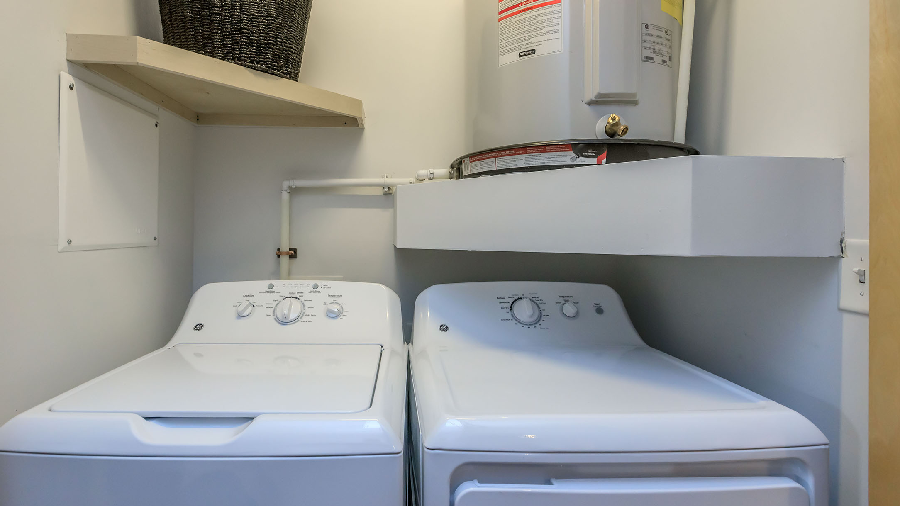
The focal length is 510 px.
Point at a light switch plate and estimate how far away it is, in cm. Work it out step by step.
Position in the image: (855, 277)
Opposite edges: (854, 311), (856, 239)
Apparent size = sqrt((856 - 854)^2 + (311 - 239)^2) = 72 px
True size ≈ 12.0 cm
Distance from the camera = focal length * true size / apparent size = 510 * 12.0 / 72 = 85.0 cm
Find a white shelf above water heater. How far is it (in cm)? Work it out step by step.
Position in the image: (638, 211)
Opposite edges: (395, 215), (841, 203)
Apparent size = sqrt((841 - 395)^2 + (215 - 203)^2) = 446 px
True size ≈ 76.0 cm
Distance from the camera = focal length * true size / apparent size = 510 * 76.0 / 446 = 86.9 cm
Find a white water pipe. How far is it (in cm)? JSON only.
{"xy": [687, 36], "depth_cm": 110.3}
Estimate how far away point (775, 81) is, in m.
1.024
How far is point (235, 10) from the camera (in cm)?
126.9
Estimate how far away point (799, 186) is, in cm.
85.5
